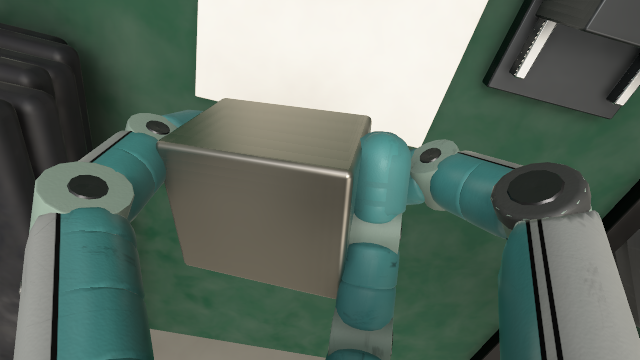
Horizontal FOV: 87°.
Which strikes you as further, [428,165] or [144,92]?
[144,92]

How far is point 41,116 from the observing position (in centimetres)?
20.2

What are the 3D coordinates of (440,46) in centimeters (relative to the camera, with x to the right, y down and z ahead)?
(9.9, -11.0, 27.8)

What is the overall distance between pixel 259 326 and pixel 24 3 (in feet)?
1.516

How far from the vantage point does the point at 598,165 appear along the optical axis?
33.8 centimetres

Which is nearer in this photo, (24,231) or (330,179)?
(330,179)

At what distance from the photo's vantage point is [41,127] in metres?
0.205

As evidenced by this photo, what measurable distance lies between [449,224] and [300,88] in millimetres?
230

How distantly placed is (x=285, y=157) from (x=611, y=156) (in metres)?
0.385

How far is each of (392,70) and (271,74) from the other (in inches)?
4.14

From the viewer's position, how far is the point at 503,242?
400mm

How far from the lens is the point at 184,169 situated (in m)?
0.094

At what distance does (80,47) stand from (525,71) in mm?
371

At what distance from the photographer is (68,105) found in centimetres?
25.1

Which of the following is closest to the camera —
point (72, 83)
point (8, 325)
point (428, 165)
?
point (428, 165)

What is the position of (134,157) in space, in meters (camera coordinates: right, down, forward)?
(-0.047, -0.006, 0.085)

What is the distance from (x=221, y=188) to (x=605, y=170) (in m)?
0.402

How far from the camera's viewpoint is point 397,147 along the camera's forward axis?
0.094 m

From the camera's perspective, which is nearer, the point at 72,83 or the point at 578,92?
the point at 72,83

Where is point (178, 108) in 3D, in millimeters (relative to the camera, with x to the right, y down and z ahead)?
(-134, -68, 320)

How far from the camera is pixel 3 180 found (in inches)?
7.72

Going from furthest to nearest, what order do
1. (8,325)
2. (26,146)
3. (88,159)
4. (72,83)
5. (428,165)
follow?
(8,325)
(72,83)
(26,146)
(428,165)
(88,159)

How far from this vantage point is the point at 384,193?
0.094 meters
